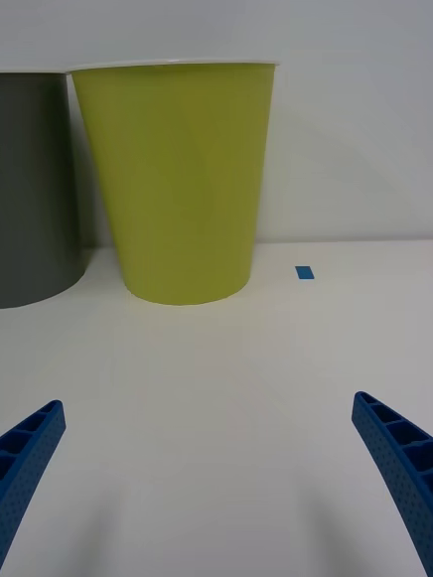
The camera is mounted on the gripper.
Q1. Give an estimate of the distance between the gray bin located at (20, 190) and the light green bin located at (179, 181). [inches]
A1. ~6.3 inches

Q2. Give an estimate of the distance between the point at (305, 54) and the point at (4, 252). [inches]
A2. ~16.4 inches

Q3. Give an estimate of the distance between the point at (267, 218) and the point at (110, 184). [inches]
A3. ~10.4 inches

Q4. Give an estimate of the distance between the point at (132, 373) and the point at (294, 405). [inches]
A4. ~5.3 inches

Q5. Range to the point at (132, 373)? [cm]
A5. That's 32.6 centimetres.

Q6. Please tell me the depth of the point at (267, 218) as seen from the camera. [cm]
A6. Around 57.5 centimetres.

